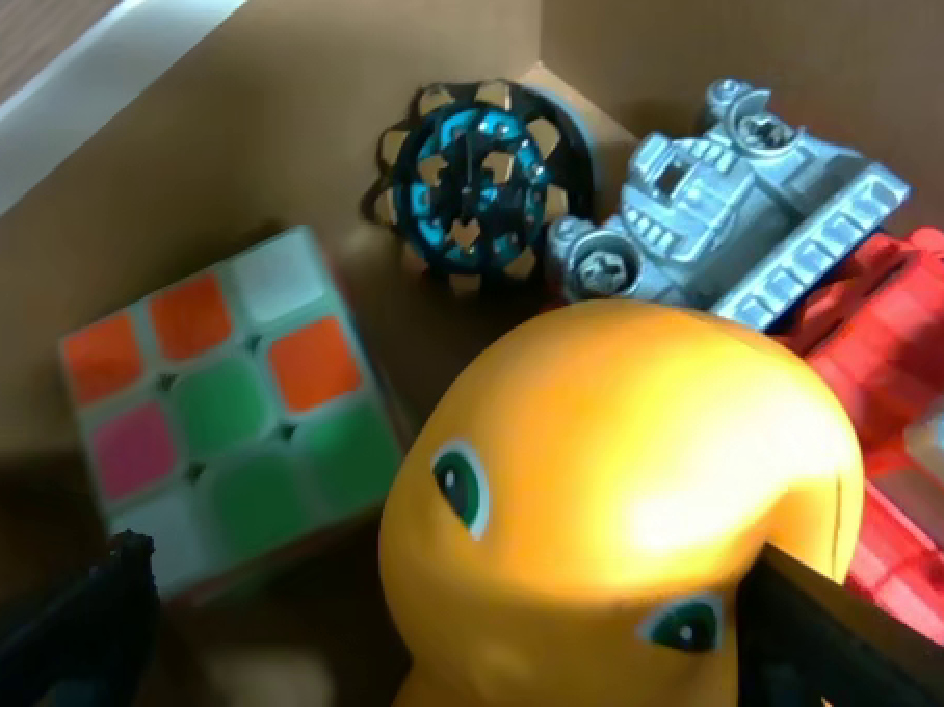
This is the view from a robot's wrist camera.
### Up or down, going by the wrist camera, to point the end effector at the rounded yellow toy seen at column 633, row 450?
Up.

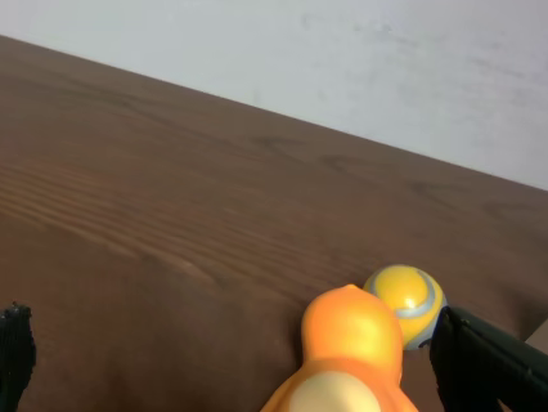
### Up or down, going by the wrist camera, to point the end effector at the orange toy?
Down.

